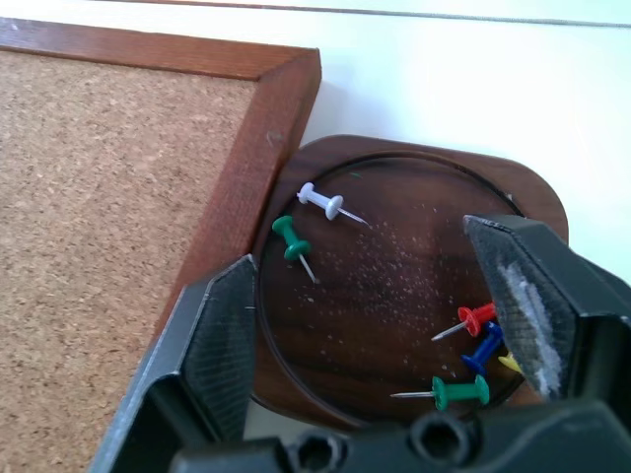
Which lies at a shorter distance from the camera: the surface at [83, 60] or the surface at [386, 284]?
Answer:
the surface at [386, 284]
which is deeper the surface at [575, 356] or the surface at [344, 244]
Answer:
the surface at [344, 244]
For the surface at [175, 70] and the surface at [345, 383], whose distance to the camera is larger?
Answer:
the surface at [175, 70]
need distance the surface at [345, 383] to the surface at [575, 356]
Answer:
6.0cm
